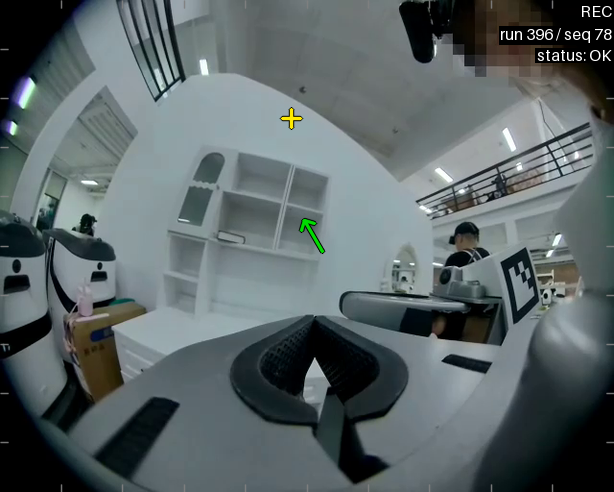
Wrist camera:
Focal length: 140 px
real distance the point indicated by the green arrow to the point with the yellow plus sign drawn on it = 120.7 cm
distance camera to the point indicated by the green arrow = 114.2 cm
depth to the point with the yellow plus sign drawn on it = 127.2 cm
